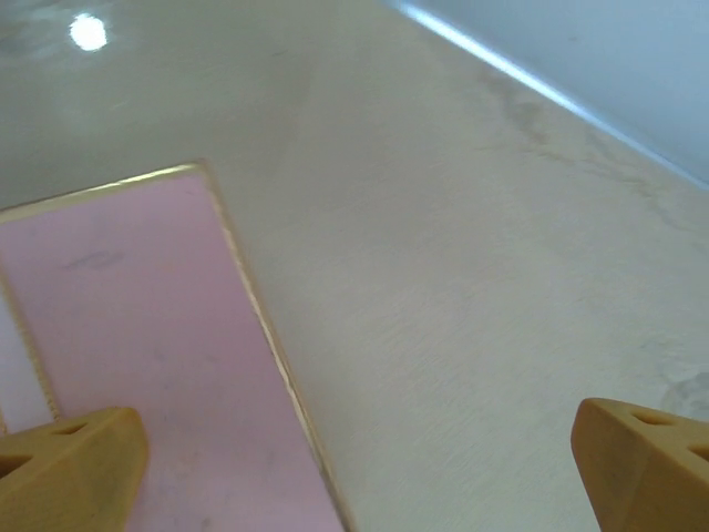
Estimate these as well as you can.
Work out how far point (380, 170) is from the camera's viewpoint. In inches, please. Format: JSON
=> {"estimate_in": 8.2}
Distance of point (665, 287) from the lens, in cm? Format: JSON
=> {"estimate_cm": 25.0}
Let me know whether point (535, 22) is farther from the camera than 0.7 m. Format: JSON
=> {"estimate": false}
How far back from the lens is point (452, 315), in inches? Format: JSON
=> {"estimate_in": 8.0}
